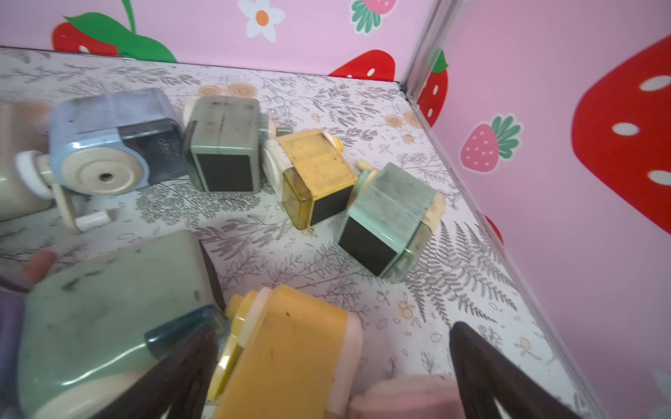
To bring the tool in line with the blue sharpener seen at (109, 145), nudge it left.
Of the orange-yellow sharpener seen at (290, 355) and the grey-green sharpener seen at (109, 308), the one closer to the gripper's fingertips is the orange-yellow sharpener.
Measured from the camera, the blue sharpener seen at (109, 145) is 176 millimeters away.
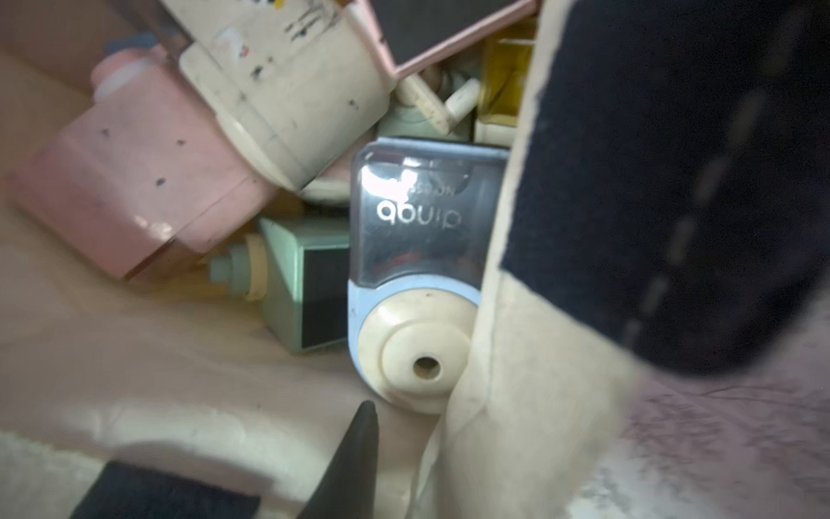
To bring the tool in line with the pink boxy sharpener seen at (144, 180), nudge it left.
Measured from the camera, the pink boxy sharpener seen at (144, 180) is 123 millimeters away.
